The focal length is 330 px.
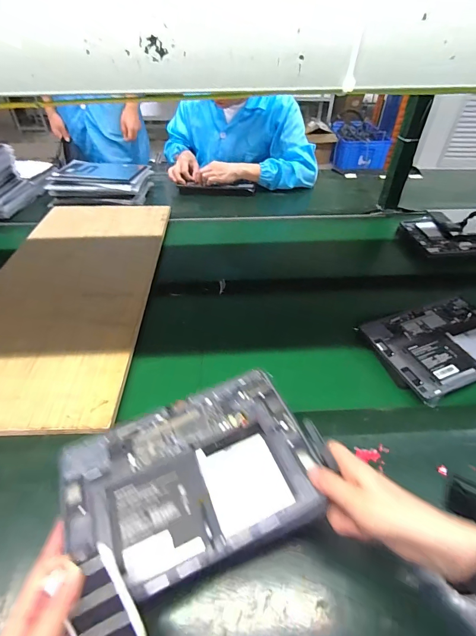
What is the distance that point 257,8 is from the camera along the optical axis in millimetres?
190

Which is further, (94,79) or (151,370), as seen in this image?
(151,370)

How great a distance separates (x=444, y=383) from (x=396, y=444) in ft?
0.438

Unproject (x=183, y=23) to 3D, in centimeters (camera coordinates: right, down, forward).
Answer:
(-3.1, -17.1, 19.3)

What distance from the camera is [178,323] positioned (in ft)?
2.537

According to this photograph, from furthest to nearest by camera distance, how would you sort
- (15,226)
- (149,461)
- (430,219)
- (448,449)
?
(15,226) → (430,219) → (448,449) → (149,461)

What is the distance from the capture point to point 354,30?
199mm

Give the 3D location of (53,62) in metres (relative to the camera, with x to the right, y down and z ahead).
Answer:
(-0.113, -0.157, 0.203)

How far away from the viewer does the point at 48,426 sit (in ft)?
1.556

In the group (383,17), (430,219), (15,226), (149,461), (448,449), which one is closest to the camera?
(383,17)

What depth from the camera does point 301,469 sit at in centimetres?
34.3

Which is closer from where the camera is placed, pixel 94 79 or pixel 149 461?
pixel 94 79

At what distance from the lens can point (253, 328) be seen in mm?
800

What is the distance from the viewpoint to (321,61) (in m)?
0.209

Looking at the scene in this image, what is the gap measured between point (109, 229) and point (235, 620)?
0.849 m

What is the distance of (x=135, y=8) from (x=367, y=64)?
5.60 inches

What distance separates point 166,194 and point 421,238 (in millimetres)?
792

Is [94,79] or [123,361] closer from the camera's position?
[94,79]

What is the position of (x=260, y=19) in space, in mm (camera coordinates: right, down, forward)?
(13, -173, 193)

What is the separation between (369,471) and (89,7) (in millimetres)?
402

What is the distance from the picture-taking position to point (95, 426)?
0.474 metres

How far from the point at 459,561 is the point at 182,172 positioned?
110.9 cm

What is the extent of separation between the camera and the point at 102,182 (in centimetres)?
98.2
